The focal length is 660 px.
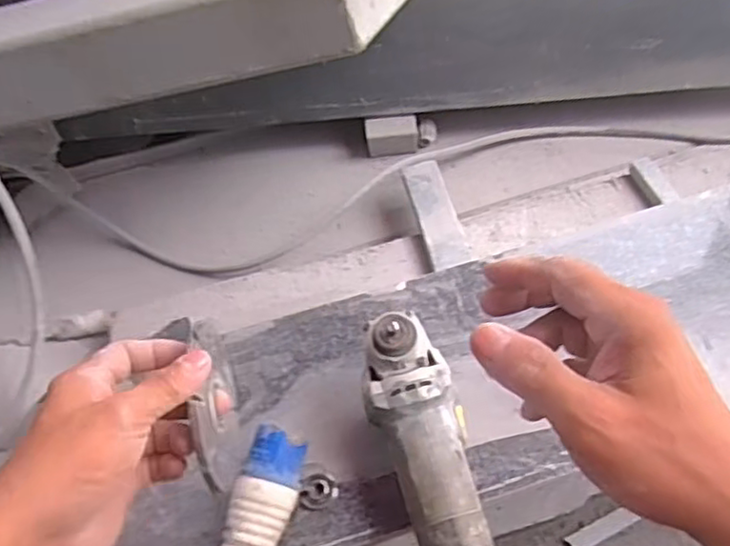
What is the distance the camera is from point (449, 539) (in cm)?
45.9

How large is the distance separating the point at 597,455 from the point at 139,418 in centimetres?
21.6

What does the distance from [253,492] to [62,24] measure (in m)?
0.412

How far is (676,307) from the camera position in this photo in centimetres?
59.9

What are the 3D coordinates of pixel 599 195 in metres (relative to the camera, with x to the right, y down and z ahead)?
(0.263, -0.086, 0.724)

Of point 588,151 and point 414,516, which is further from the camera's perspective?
point 588,151

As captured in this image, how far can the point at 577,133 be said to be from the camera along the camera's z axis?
0.805 meters

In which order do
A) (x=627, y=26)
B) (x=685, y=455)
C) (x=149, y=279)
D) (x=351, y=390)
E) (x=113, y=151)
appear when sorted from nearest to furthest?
(x=685, y=455) → (x=351, y=390) → (x=627, y=26) → (x=149, y=279) → (x=113, y=151)

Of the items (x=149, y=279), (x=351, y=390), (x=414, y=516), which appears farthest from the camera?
(x=149, y=279)

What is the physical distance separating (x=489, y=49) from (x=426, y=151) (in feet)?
0.483

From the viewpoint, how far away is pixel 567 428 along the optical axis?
0.253m

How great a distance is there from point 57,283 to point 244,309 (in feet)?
0.782

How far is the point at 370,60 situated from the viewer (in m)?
0.739

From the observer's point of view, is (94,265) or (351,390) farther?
(94,265)

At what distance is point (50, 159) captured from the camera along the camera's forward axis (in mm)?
798

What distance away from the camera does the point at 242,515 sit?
49.7 cm

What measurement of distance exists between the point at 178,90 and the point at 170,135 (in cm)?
24.5

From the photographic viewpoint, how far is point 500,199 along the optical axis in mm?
786

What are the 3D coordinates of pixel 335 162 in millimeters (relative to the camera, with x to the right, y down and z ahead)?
(-35, -138, 830)

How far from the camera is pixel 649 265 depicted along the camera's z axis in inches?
24.51

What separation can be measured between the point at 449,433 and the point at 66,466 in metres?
0.281

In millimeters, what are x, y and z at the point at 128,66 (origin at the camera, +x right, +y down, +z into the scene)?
(-206, -181, 595)
